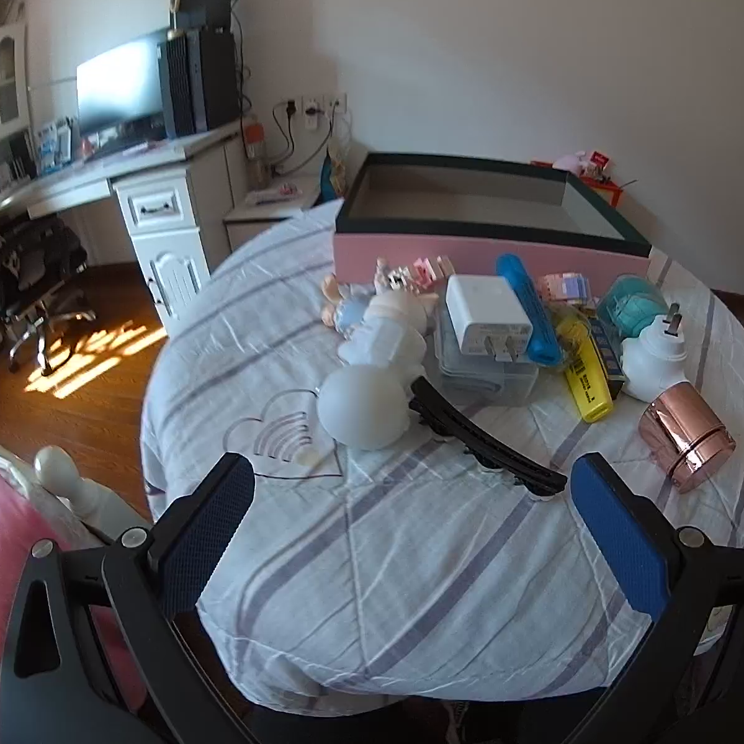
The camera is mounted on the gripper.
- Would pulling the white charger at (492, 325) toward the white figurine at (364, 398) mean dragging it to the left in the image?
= yes
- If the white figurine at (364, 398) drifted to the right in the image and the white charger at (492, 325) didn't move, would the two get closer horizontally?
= yes
